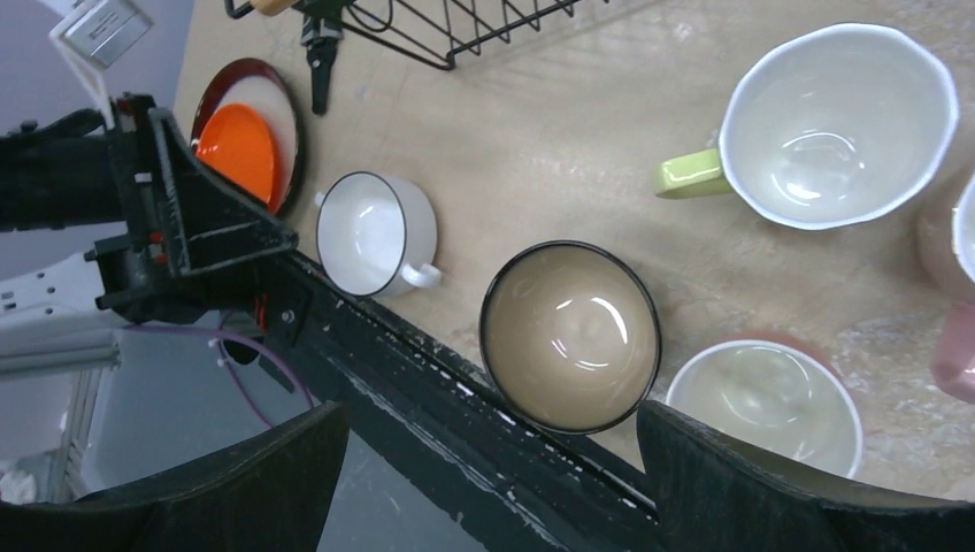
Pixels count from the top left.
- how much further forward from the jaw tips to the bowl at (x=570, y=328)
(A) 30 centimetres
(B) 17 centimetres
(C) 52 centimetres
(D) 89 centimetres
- B
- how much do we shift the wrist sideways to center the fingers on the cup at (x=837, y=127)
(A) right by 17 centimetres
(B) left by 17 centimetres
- A
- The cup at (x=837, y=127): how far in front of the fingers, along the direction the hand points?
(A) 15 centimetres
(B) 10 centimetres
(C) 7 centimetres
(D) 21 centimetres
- A
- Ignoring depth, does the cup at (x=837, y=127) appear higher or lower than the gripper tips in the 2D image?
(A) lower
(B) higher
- B
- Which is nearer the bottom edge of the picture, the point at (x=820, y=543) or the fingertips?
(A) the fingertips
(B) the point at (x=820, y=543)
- B
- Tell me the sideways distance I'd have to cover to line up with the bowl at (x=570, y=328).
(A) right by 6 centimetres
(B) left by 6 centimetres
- A
